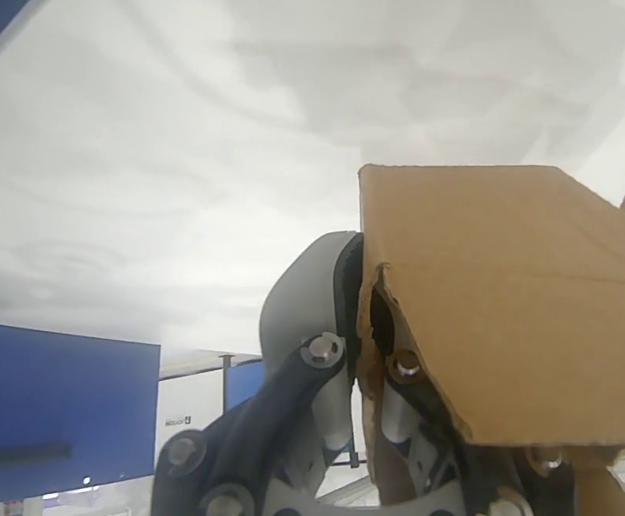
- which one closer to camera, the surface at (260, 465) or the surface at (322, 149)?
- The nearer to the camera, of the surface at (260, 465) and the surface at (322, 149), is the surface at (260, 465).
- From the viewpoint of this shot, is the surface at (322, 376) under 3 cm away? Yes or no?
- No.
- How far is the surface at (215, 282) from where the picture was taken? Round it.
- The camera sees the surface at (215, 282) at a depth of 33 cm.
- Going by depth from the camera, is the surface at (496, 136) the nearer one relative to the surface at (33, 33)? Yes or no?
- No.
